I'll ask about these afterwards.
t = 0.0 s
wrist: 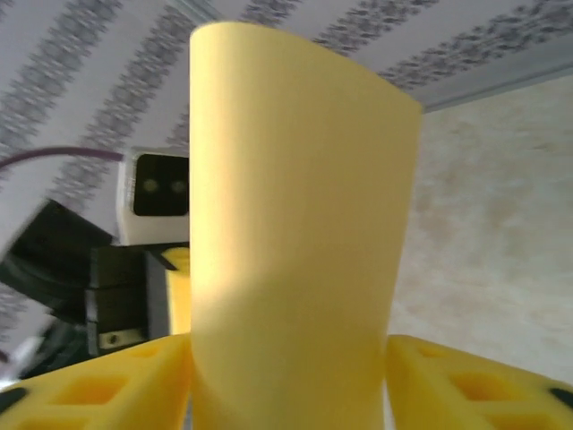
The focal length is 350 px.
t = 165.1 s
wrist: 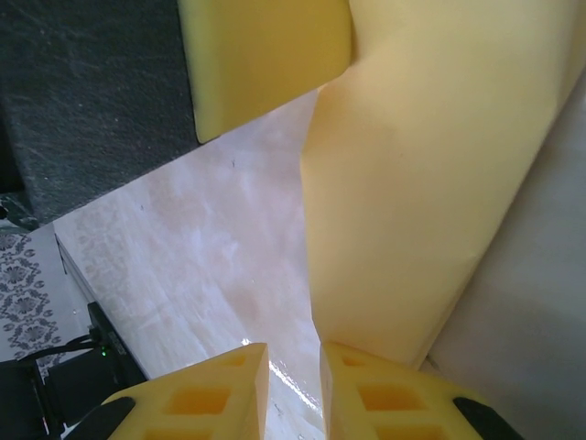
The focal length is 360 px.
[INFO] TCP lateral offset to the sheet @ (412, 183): 2.4 centimeters right
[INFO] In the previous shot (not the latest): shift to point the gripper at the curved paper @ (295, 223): 0.1 centimeters right; 3.9 centimeters up
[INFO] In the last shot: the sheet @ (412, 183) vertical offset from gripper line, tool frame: 4.8 centimeters up
